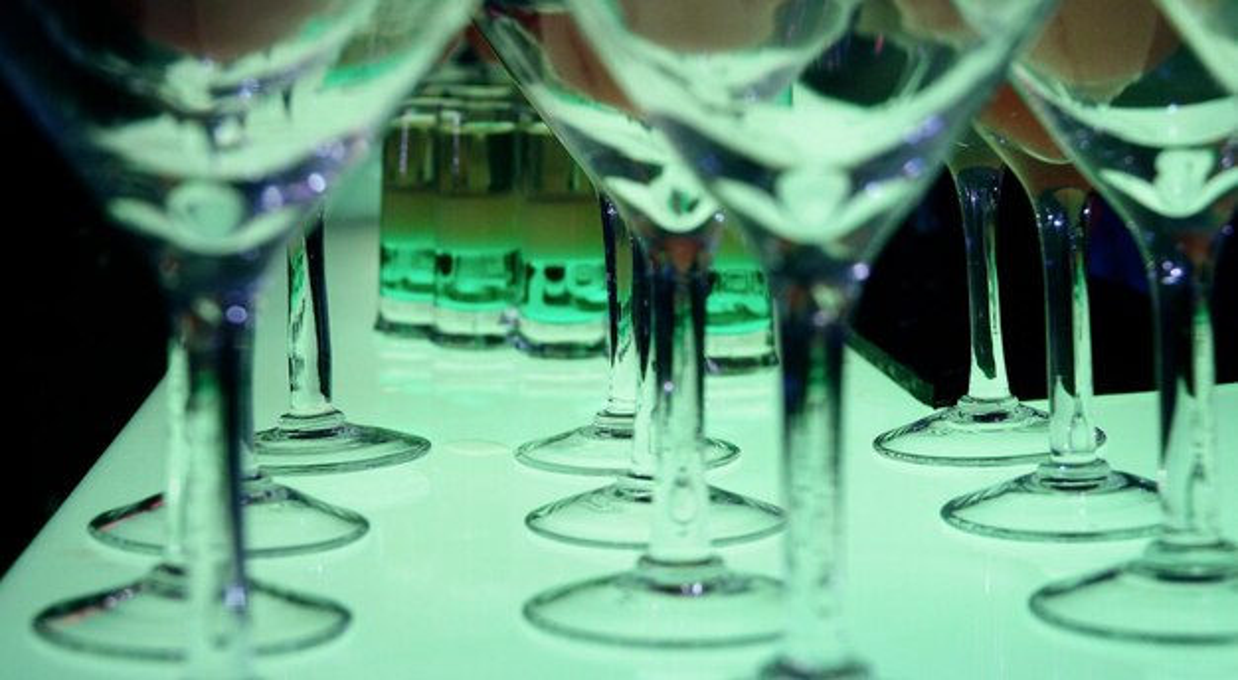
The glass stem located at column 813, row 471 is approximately 0.011 m in width.
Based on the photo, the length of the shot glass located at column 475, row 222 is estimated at 0.082 m.
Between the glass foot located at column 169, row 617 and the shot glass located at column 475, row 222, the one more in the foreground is the glass foot.
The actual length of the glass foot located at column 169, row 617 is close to 0.063 m.
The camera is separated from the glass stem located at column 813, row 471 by 0.612 m.
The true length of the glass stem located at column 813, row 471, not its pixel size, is 0.071 m.
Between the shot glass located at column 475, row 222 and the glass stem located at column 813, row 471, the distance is 0.530 m.
